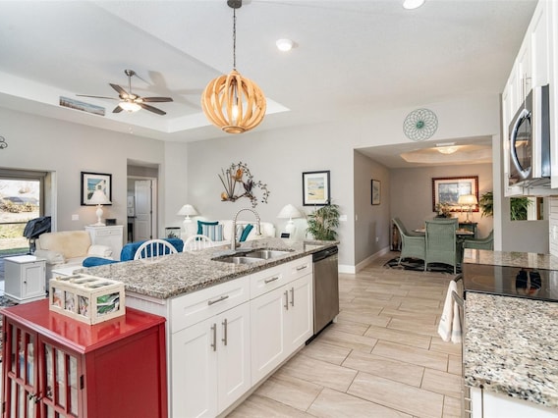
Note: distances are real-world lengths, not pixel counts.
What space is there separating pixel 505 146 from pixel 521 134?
0.86 meters

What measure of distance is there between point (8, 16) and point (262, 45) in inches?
95.6

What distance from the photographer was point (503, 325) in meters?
0.95

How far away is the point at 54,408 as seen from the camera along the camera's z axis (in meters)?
1.30

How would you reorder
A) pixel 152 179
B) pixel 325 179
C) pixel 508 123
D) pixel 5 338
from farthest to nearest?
pixel 152 179 → pixel 325 179 → pixel 508 123 → pixel 5 338

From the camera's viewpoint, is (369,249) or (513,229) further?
(369,249)

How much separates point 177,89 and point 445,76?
12.7ft

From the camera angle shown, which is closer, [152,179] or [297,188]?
[297,188]

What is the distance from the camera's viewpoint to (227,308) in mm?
1787

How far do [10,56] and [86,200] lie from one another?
281 cm

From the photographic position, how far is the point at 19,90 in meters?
4.55

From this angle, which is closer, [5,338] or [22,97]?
[5,338]

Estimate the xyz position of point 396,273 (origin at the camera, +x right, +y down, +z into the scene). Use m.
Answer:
(2.15, 1.18, 5.44)

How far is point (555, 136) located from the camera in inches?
45.8

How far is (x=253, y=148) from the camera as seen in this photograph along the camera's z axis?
666cm

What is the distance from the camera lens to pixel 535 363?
2.37 ft

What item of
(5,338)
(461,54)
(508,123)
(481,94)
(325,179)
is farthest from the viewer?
(325,179)

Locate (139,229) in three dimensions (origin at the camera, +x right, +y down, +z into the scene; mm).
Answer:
(-3683, 537, 8223)

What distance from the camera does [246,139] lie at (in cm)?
676

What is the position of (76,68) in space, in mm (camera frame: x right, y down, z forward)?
(-2671, -1861, 4118)

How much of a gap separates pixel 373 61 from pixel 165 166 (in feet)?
18.7

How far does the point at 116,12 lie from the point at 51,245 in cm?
392

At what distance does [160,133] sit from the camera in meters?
6.80
